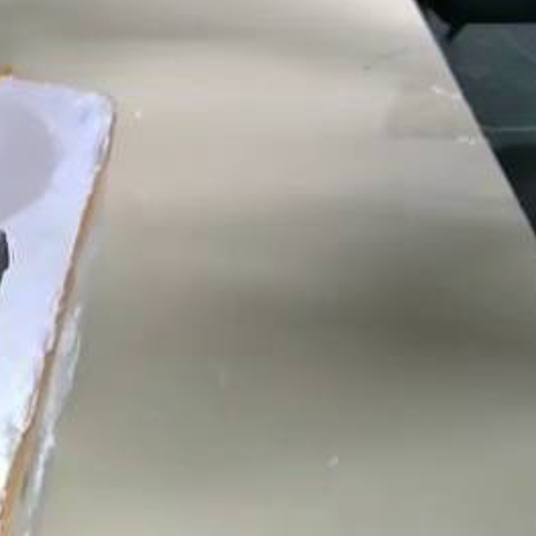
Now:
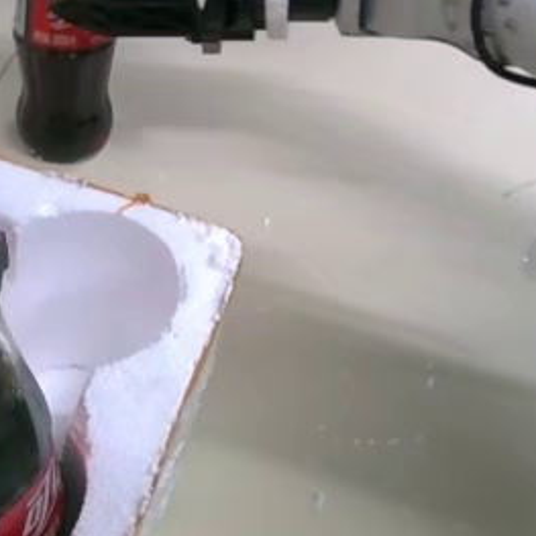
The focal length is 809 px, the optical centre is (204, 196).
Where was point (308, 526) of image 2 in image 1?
[216, 381]
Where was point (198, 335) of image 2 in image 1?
[80, 187]
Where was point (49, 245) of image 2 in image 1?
out of view
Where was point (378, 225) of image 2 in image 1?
[246, 105]
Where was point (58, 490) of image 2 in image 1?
out of view
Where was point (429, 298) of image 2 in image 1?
[303, 165]
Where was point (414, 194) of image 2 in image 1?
[278, 75]
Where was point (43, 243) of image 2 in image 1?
out of view
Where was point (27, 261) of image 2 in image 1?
out of view
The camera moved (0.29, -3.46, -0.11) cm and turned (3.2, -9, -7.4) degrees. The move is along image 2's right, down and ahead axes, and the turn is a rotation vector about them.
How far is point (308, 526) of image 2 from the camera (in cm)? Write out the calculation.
Match in image 1: (216, 381)
Lens distortion: small
With the camera's turn undone = (216, 381) rotated by (-3.2, 9, 7.4) degrees = (317, 440)
Parallax in y = 440 - 526 = -86 px
Pixels from centre = 440 - 196 = 244 px
Depth = (focal length * move down - pixels from centre * move ahead) / parallax = (809 * (-3.46) - 244 * (-0.11)) / (-86) = (-2799.14 - (-26.84)) / (-86) = -2772.3 / (-86) = 32.2 cm
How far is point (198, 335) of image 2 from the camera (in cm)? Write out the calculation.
Match in image 1: (80, 187)
Lens distortion: small
With the camera's turn undone = (80, 187) rotated by (-3.2, 9, 7.4) degrees = (207, 224)
Parallax in y = 224 - 335 = -111 px
Pixels from centre = 224 - 196 = 28 px
Depth = (focal length * move down - pixels from centre * move ahead) / parallax = (809 * (-3.46) - 28 * (-0.11)) / (-111) = (-2799.14 - (-3.08)) / (-111) = -2796.06 / (-111) = 25.2 cm
